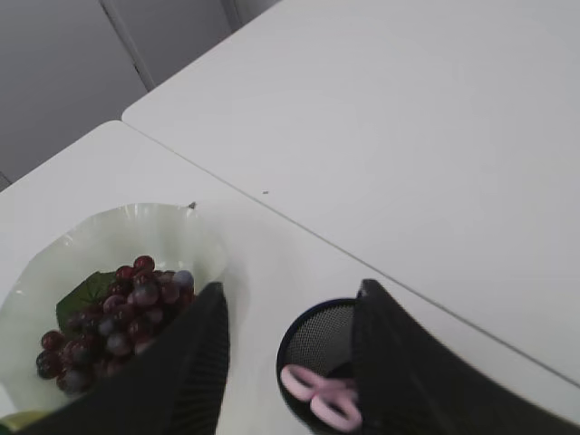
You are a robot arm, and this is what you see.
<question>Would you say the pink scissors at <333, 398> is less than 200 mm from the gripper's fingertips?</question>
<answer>yes</answer>
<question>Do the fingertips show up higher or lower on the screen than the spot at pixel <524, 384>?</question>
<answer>higher</answer>
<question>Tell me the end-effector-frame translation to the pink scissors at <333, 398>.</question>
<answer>right: 25 mm, down: 123 mm and forward: 75 mm</answer>
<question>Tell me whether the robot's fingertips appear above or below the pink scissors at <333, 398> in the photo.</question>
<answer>above</answer>
